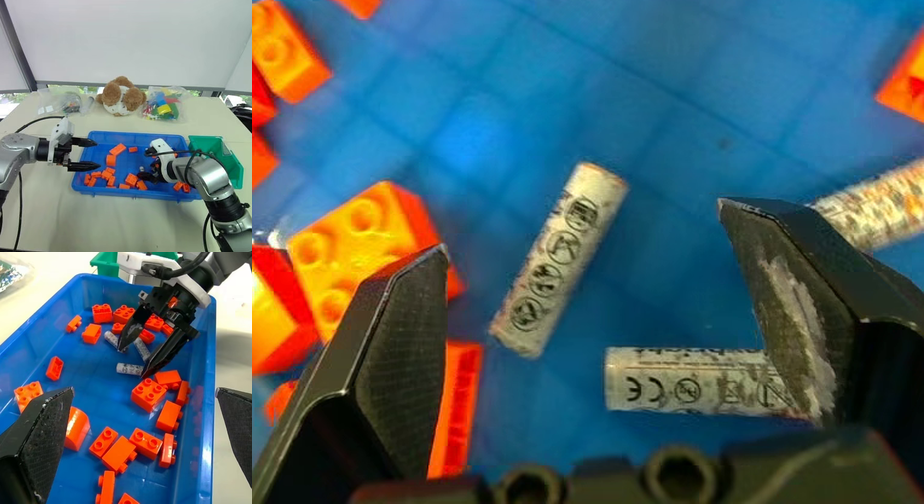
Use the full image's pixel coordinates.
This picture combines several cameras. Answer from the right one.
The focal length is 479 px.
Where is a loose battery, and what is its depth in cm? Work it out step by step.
Pixel: (559, 258)
Endpoints: (510, 349), (606, 171)
Apparent size = √((606 - 510)² + (349 - 171)²) = 202 px
True size ≈ 5.0 cm
Depth = focal length · true size / apparent size = 479 · 5.0 / 202 = 11.9 cm
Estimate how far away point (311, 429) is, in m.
0.060
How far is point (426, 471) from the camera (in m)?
0.076
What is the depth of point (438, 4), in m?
0.146
